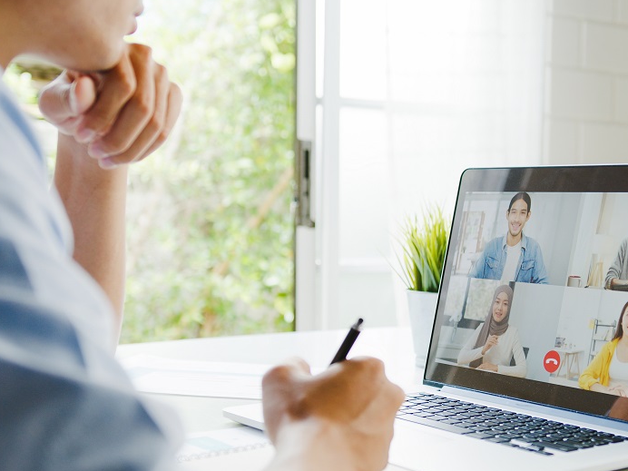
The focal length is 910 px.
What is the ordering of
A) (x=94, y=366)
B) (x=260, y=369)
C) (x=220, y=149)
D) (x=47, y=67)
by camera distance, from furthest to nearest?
(x=220, y=149), (x=47, y=67), (x=260, y=369), (x=94, y=366)

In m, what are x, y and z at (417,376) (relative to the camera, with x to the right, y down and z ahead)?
(0.13, 0.18, 1.12)

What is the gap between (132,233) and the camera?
4.79 meters

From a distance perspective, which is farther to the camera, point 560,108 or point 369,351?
point 560,108

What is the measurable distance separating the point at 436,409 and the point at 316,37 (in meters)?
1.75

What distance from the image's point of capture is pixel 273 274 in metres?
4.76

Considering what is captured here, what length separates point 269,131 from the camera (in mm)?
4781

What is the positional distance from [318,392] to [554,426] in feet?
0.96

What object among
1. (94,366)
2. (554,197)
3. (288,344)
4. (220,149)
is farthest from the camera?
(220,149)

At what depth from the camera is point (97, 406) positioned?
327 millimetres

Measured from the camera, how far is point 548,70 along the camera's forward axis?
8.65 feet

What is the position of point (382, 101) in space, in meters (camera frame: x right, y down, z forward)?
(0.19, -0.37, 2.53)

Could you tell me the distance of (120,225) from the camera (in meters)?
1.09

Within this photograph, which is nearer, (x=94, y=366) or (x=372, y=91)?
(x=94, y=366)

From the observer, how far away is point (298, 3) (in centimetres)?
247

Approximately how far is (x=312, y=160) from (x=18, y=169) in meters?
2.15

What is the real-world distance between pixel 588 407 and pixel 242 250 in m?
4.04

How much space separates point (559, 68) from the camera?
2.65m

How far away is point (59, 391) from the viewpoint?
0.32m

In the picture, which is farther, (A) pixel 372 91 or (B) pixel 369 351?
(A) pixel 372 91

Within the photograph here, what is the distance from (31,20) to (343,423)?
11.8 inches

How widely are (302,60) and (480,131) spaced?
524mm

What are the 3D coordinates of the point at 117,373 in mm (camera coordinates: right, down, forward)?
(-76, 54, 358)
